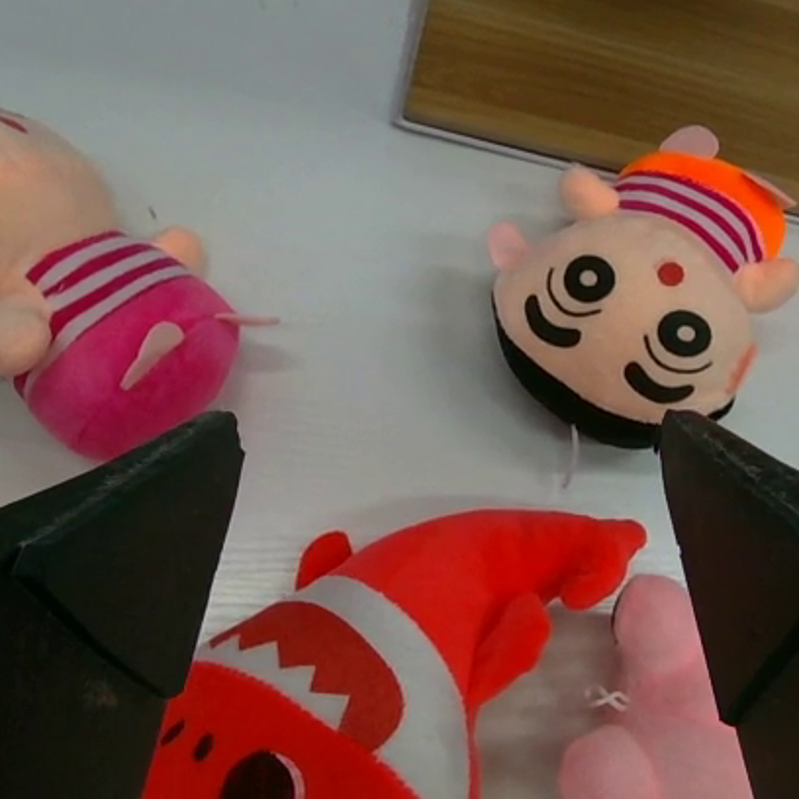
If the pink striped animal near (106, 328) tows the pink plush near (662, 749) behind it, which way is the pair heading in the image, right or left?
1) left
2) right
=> 1) left
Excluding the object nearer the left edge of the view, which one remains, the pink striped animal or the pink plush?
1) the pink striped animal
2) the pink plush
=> 2) the pink plush
